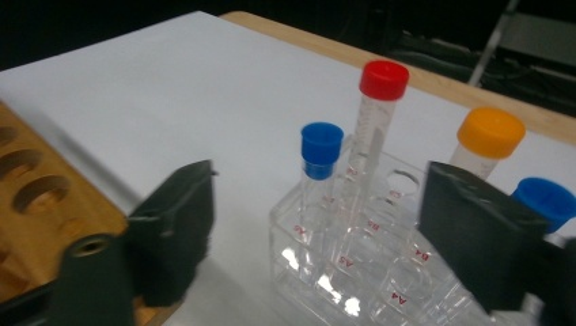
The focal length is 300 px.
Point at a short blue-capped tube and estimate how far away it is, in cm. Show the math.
Position in the image: (322, 151)
Edges: (321, 122), (321, 179)
Size in the image = 179 - 122 = 57 px
True size ≈ 2.3 cm
Distance = focal length * true size / size in the image = 300 * 2.3 / 57 = 12.1 cm
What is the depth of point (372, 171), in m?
0.164
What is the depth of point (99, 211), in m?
0.124
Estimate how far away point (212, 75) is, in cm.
38.3
